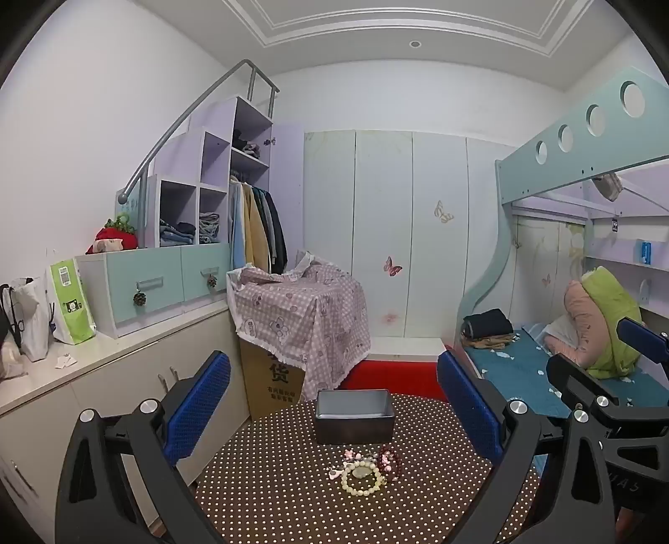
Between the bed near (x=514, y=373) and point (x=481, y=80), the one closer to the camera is the bed near (x=514, y=373).
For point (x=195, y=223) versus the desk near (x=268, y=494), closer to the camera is the desk near (x=268, y=494).
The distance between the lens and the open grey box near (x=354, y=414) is forty-one centimetres.
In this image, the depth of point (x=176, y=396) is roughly seven centimetres.
